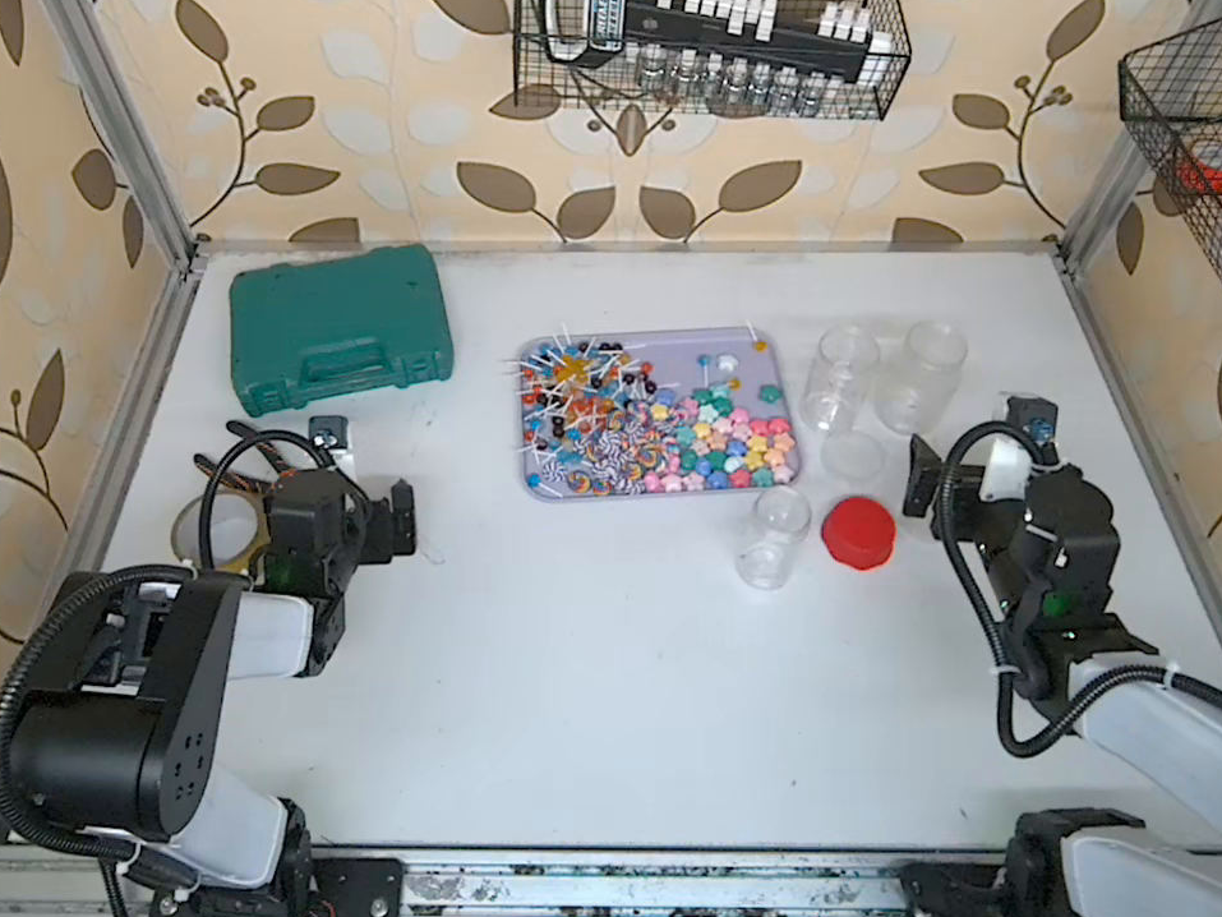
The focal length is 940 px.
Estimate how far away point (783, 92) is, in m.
0.893
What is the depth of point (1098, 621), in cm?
68.6
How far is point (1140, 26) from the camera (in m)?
1.012
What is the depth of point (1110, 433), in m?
1.061
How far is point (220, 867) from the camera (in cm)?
58.9
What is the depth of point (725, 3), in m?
0.843
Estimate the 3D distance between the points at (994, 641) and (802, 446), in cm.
38.0
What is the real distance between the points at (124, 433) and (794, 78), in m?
0.850
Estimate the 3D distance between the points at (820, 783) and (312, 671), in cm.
45.4
